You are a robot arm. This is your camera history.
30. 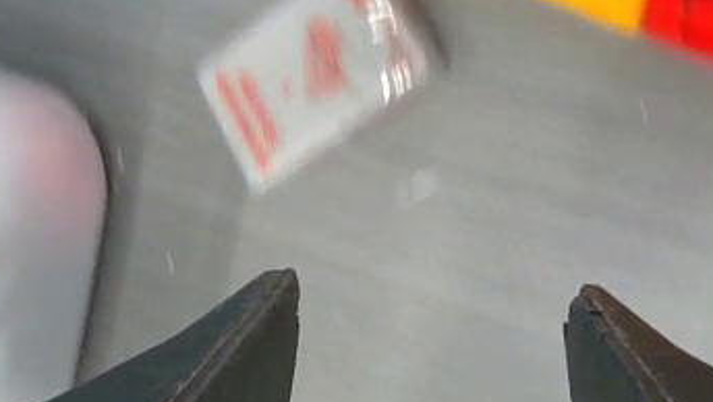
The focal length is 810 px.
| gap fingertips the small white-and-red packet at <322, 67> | 0.248 m. |
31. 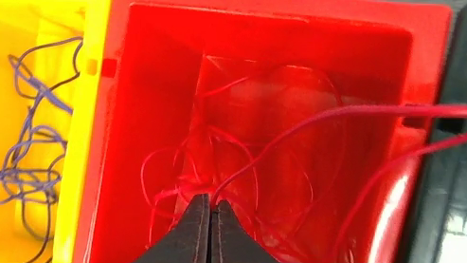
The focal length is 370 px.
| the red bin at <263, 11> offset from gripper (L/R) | Right by 0.018 m. |
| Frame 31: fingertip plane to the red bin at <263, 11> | 0.038 m. |
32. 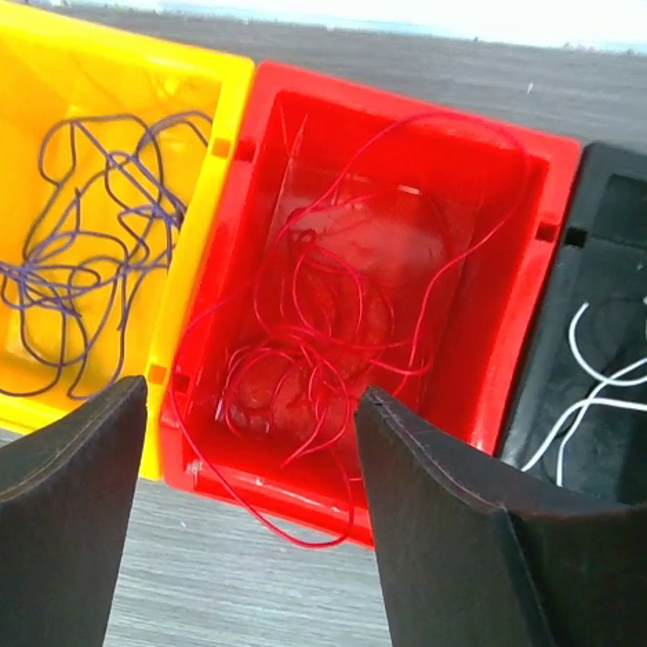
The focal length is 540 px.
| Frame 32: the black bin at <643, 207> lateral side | Right. |
